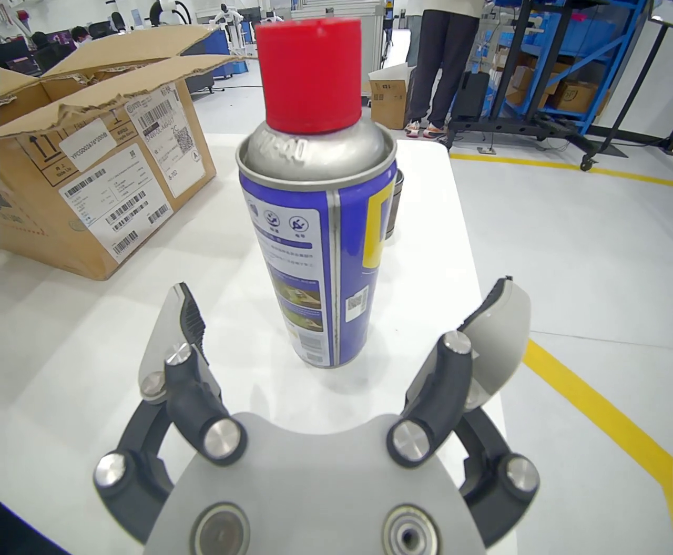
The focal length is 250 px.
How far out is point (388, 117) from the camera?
2.10 metres

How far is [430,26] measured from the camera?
1476 mm

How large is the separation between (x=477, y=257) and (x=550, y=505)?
0.86 m

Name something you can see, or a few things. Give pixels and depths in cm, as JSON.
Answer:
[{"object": "upright spray can", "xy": [316, 209], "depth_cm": 8.8}]

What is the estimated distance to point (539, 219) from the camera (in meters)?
1.26

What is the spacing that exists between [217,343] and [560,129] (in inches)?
98.43

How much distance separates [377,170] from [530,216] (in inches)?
63.92

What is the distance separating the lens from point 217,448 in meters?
0.05

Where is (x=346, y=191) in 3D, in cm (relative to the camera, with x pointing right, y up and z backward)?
(0.6, 2.7, -8.7)

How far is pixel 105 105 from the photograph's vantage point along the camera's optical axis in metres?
0.13

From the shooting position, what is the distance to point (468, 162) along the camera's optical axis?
5.577 ft

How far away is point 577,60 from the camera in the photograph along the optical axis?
1.65 m

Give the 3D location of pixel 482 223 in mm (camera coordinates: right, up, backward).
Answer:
(796, 232, -1259)

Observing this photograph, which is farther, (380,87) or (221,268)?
(380,87)

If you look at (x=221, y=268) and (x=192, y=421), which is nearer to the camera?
(x=192, y=421)

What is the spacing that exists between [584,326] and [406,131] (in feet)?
6.05

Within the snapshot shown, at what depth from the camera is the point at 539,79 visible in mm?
1678

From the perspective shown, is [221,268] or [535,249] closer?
[221,268]
